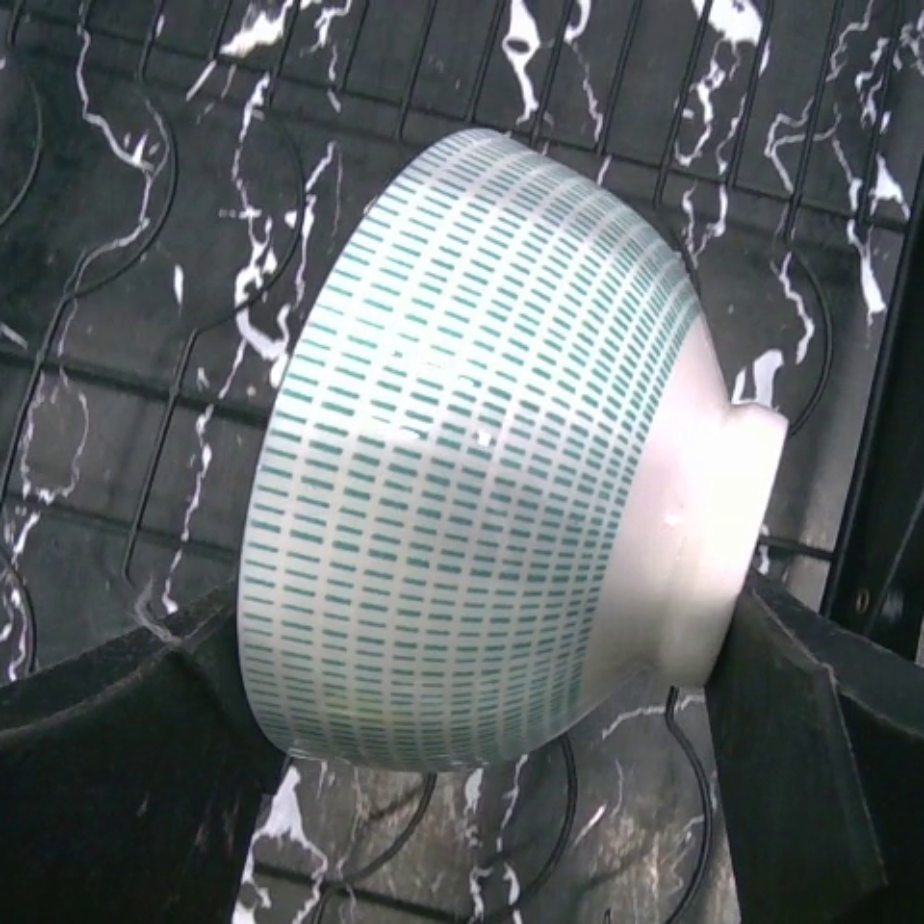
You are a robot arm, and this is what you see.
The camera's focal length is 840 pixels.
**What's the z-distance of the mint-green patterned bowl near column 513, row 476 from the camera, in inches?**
3.9 in

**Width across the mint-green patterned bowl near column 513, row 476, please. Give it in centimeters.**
6.6 cm

